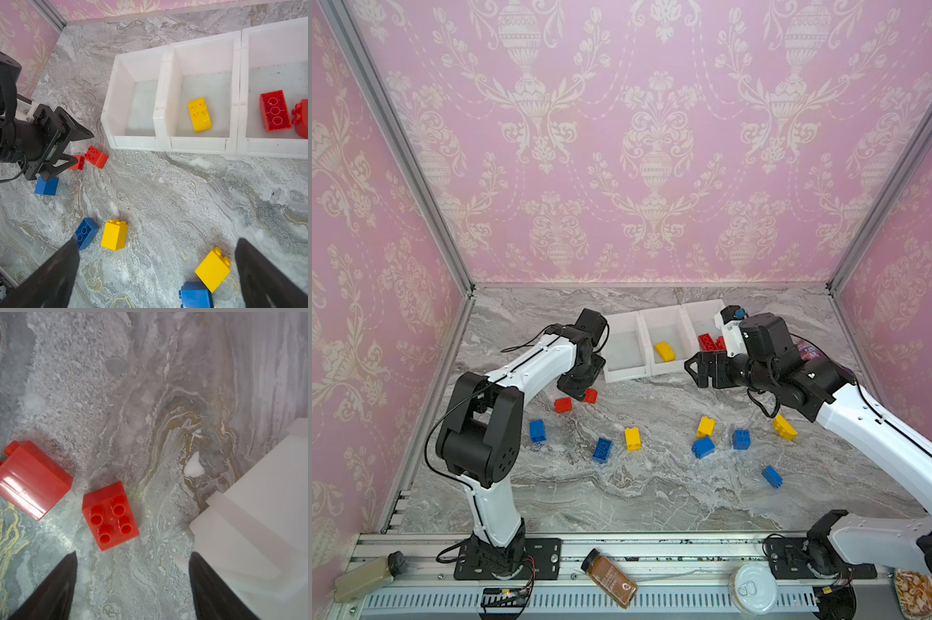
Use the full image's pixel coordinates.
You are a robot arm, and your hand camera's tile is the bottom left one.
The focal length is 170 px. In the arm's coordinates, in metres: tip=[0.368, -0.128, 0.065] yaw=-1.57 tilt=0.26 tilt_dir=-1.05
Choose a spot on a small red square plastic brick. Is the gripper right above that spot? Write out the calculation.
Small red square plastic brick: pixel (110, 516)
Spot straight below the gripper: (122, 525)
Error right in the image ≈ -0.007 m
Error up in the image ≈ 0.006 m
Image right, in the arm's axes = (cos(yaw), sin(yaw)) = (cos(-1.57), sin(-1.57)) = (0.001, -1.000)
Image up, in the arm's axes = (-sin(yaw), cos(yaw)) = (1.000, 0.001)
Move = error right × image right + error up × image up = -0.007 × (0.001, -1.000) + 0.006 × (1.000, 0.001) = (0.006, 0.007) m
New position = tip + move = (0.368, -0.128) + (0.006, 0.007) = (0.374, -0.121) m
Length of the move = √(0.006² + 0.007²) = 0.009 m
Lined up (within 0.02 m)? 0.009 < 0.02, so yes
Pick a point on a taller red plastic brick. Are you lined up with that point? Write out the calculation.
Taller red plastic brick: pixel (29, 480)
Spot straight below the gripper: (122, 525)
Error right in the image ≈ -0.056 m
Error up in the image ≈ 0.034 m
Image right, in the arm's axes = (cos(yaw), sin(yaw)) = (cos(-1.57), sin(-1.57)) = (0.001, -1.000)
Image up, in the arm's axes = (-sin(yaw), cos(yaw)) = (1.000, 0.001)
Move = error right × image right + error up × image up = -0.056 × (0.001, -1.000) + 0.034 × (1.000, 0.001) = (0.034, 0.056) m
New position = tip + move = (0.368, -0.128) + (0.034, 0.056) = (0.402, -0.072) m
Length of the move = √(0.034² + 0.056²) = 0.066 m
Lined up (within 0.02 m)? 0.066 ≥ 0.02, so no
